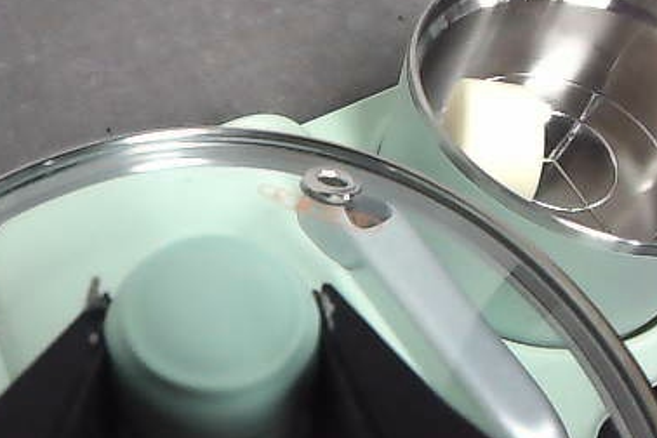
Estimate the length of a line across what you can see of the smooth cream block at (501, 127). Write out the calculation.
Physical size: about 4.7 cm
Opposite edges: (451, 94), (543, 155)
Size in pixels = sqrt((543 - 451)^2 + (155 - 94)^2) = 110 px
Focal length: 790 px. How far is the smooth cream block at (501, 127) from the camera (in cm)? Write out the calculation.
Depth = focal length * physical size / size in pixels = 790 * 4.7 / 110 = 33.8 cm
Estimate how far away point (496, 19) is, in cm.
37.5
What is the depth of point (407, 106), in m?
0.338
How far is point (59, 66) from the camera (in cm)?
51.4
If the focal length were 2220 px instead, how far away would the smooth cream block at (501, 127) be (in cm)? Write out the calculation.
Depth = focal length * physical size / size in pixels = 2220 * 4.7 / 110 = 94.9 cm
